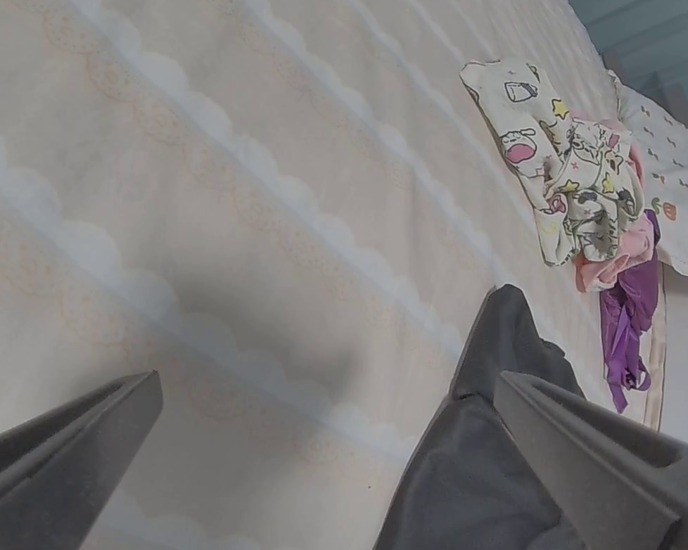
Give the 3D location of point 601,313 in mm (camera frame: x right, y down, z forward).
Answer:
(381, 70, 486)

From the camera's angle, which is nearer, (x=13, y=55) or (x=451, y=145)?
(x=13, y=55)

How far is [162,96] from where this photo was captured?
13.3 cm

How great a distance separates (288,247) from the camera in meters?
0.169

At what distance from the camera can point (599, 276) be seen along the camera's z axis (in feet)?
1.335

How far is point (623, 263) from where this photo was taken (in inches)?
14.92

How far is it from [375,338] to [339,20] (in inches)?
7.85

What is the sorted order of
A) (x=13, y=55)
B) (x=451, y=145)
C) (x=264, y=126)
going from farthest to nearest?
1. (x=451, y=145)
2. (x=264, y=126)
3. (x=13, y=55)

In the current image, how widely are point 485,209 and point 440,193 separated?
60mm

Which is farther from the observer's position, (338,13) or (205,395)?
(338,13)

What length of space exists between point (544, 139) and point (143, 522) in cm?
39.8

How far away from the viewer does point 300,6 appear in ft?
0.596

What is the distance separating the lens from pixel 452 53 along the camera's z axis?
28.7cm

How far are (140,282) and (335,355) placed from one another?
97 millimetres

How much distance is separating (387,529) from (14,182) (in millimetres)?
244

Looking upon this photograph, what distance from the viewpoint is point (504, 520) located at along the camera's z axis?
0.794 ft

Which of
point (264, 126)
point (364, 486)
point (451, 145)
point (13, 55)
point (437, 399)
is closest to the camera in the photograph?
point (13, 55)

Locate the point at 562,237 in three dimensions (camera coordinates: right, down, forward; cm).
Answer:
(23.1, -3.3, 35.5)

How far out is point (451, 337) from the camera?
243 mm

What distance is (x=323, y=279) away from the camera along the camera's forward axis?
7.13 inches

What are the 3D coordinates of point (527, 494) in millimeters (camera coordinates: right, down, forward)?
(144, 179, 259)

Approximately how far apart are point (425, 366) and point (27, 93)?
0.802 ft

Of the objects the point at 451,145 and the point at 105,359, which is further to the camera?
the point at 451,145
